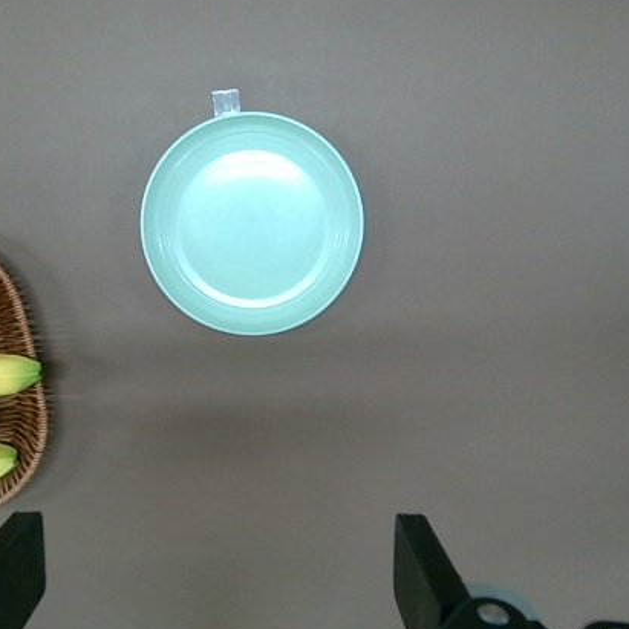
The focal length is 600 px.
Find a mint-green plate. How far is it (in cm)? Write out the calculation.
Location: (250, 222)
Edge pixels: (164, 153), (338, 293)
Span in pixels = sqrt((338 - 164)^2 + (293 - 153)^2) = 223 px
Physical span: about 19.7 cm
Depth = focal length * physical span / span in pixels = 600 * 19.7 / 223 = 53.0 cm
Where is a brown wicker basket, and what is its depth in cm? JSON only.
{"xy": [9, 335], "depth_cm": 54.5}
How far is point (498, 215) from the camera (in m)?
0.546
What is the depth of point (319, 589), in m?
0.599
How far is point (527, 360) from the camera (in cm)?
56.5
